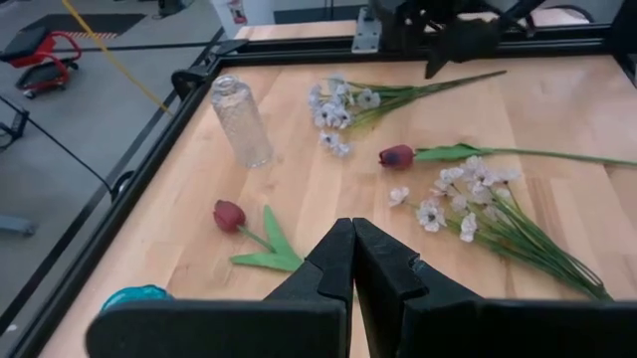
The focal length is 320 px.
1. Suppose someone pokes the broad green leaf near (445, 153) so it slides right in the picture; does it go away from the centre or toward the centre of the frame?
Away from the centre
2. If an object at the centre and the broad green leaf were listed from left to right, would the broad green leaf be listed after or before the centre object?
After
